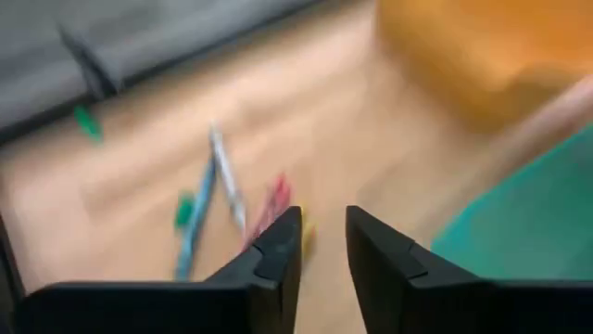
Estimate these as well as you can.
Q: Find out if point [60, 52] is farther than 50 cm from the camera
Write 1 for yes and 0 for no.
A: 0
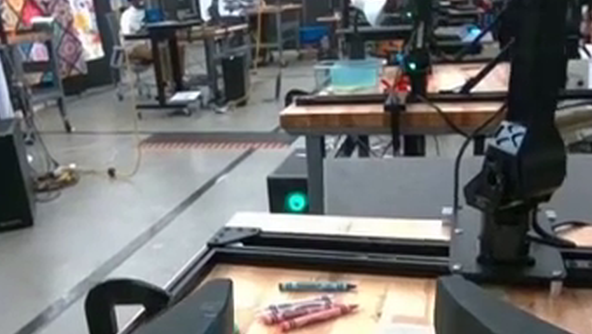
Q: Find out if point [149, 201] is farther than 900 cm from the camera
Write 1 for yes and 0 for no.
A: 0
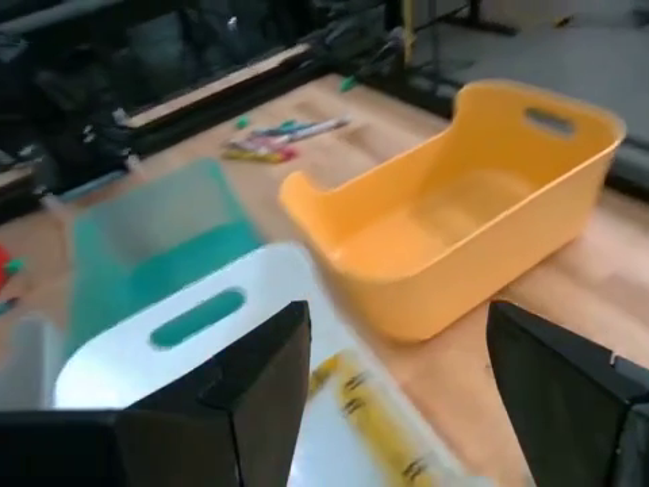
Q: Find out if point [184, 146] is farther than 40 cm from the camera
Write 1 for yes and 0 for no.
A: 1
